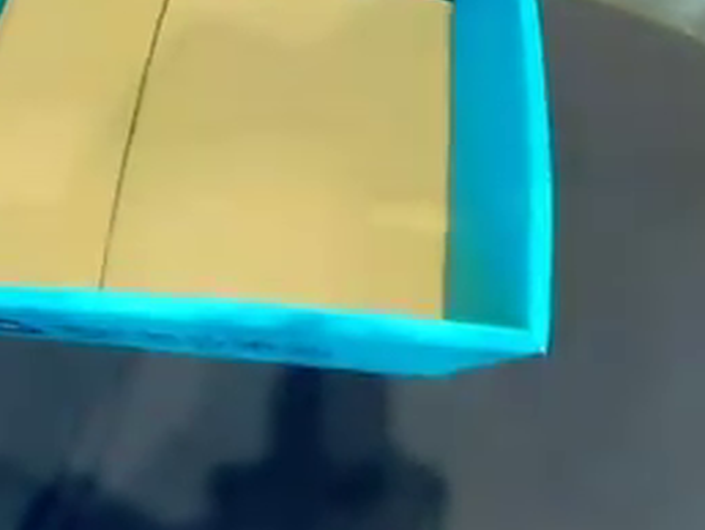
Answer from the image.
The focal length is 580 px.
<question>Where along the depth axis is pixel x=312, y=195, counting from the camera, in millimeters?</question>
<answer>364 millimeters</answer>
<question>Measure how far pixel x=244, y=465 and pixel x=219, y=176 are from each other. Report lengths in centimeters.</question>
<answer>18.1 centimeters</answer>
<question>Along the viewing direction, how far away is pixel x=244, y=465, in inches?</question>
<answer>12.7 inches</answer>
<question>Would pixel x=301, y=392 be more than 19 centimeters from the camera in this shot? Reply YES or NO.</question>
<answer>YES</answer>
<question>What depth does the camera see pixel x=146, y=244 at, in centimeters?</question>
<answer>34.5 centimeters</answer>
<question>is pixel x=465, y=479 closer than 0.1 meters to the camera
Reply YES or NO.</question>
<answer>NO</answer>
